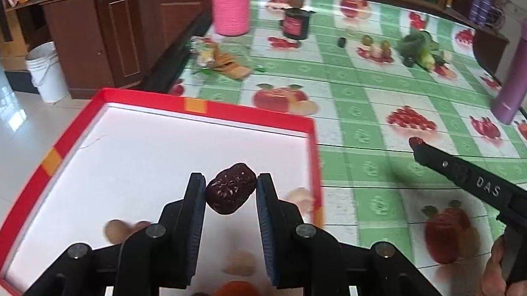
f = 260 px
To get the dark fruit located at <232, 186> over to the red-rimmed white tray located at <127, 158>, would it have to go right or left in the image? left
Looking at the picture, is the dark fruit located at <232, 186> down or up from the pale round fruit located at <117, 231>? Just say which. up
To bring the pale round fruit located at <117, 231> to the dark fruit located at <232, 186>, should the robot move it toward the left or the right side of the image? right
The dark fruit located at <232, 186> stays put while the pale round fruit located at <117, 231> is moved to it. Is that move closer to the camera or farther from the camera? closer
